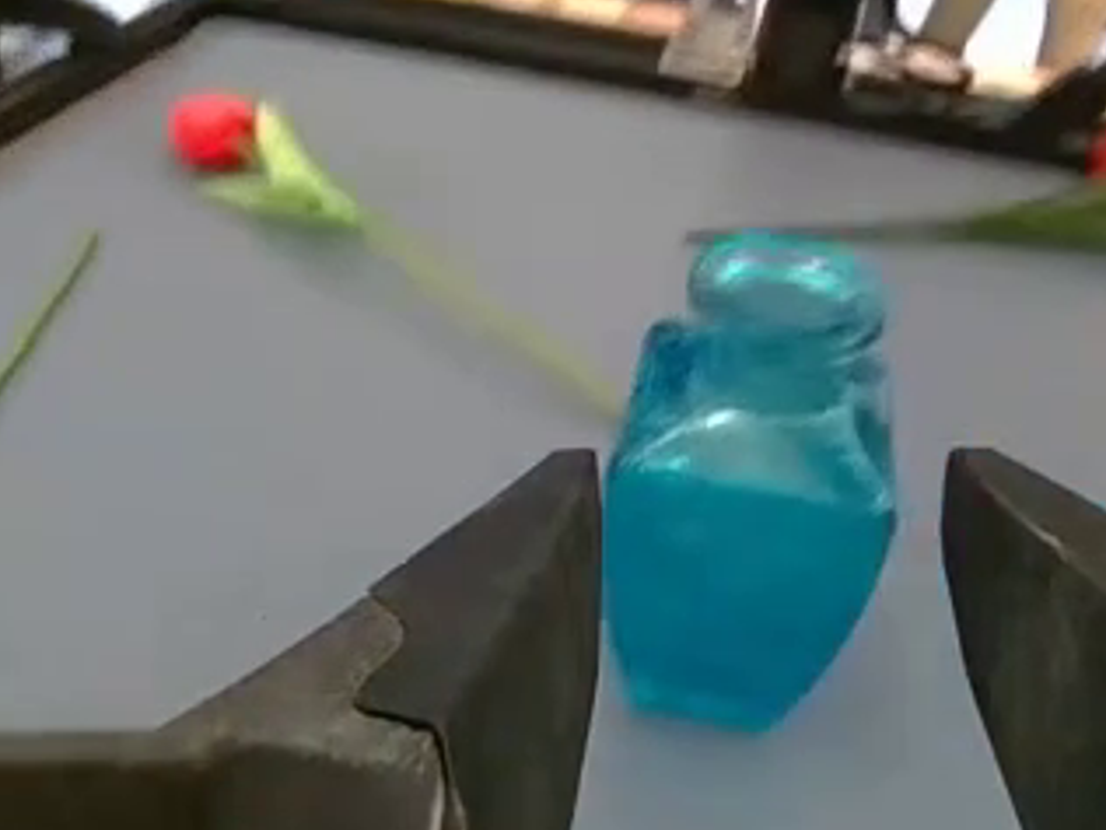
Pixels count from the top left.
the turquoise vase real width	0.064 m
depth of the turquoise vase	0.253 m
